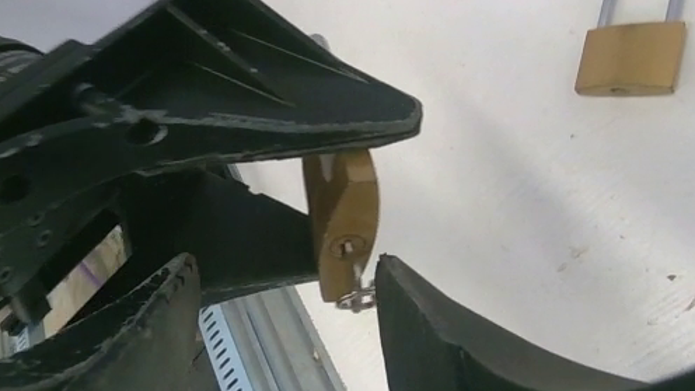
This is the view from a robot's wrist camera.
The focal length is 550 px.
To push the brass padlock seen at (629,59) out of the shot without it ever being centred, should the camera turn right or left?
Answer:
Left.
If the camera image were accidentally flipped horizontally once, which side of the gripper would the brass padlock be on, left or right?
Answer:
Left.
